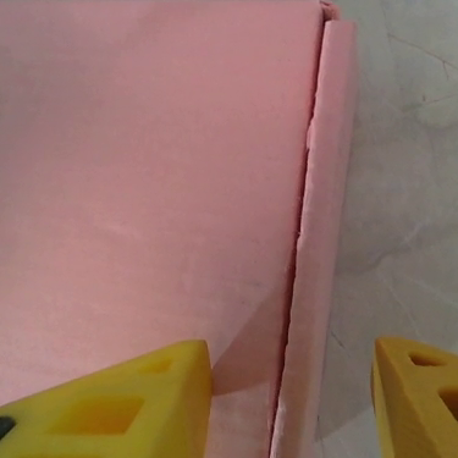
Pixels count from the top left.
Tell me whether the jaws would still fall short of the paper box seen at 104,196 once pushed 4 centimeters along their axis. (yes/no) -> no
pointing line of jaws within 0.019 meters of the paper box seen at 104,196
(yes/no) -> no
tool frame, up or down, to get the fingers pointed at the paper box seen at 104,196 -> up
